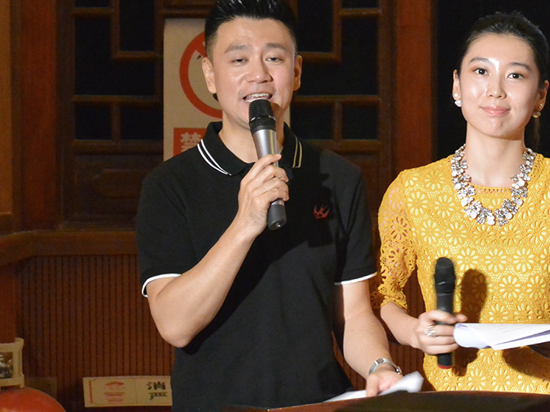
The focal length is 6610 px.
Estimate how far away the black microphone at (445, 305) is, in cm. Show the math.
Edge pixels: (444, 257), (444, 368)
Real size parallel to the image plane ≈ 19.7 cm
Size in the image = 368 - 257 = 111 px
Depth = focal length · real size / size in the image = 6610 · 19.7 / 111 = 1173.1 cm
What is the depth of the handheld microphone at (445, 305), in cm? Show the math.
Edge pixels: (445, 257), (445, 368)
Real size parallel to the image plane ≈ 19.7 cm
Size in the image = 368 - 257 = 111 px
Depth = focal length · real size / size in the image = 6610 · 19.7 / 111 = 1173.1 cm
